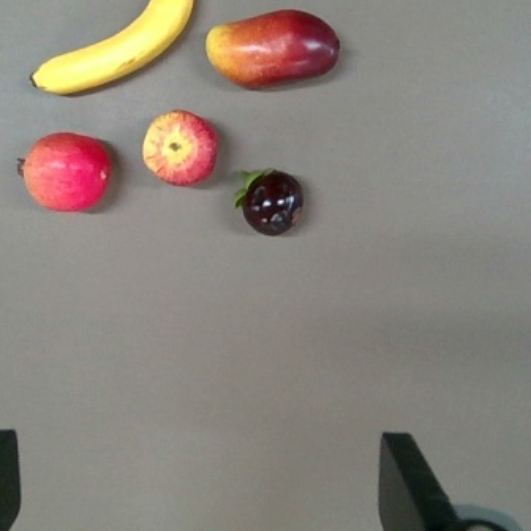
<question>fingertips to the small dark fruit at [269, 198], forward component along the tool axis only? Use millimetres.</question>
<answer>408 mm</answer>
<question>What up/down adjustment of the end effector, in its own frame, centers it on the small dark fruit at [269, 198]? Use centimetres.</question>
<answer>5.8 cm up</answer>
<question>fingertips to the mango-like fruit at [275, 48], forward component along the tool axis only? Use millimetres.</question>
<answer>398 mm</answer>
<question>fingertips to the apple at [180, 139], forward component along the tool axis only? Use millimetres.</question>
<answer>399 mm</answer>
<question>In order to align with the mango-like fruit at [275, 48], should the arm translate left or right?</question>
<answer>Right</answer>
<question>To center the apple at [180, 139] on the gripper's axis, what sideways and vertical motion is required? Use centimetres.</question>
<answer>4.1 cm left, 11.1 cm up</answer>
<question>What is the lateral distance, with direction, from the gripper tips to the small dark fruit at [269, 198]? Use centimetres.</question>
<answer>3.9 cm right</answer>
